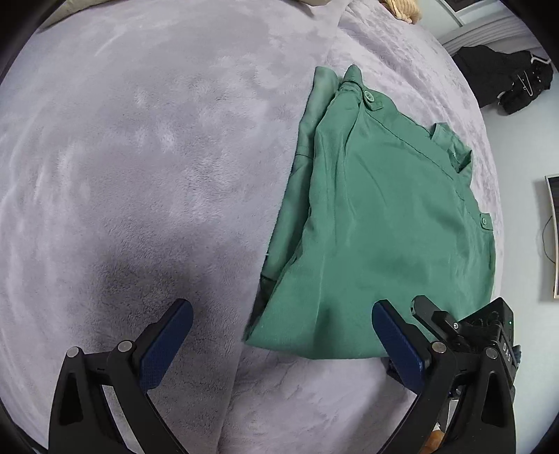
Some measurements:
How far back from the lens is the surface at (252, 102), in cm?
Approximately 17.7 centimetres.
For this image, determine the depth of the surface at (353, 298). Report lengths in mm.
Approximately 182 millimetres.
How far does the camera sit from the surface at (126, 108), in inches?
Approximately 4.9 inches.
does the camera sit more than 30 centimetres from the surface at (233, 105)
No.
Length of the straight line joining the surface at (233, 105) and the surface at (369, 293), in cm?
Approximately 21.7 centimetres.
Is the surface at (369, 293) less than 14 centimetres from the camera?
No.
